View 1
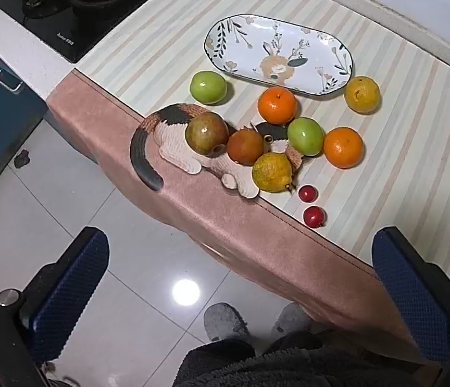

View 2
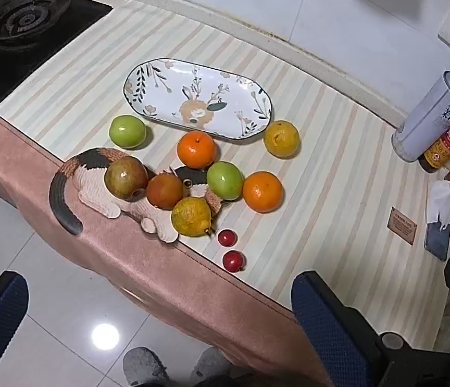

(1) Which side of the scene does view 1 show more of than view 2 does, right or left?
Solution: left
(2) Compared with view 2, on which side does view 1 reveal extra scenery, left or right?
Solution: left
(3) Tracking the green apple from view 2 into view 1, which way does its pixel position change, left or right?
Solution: right
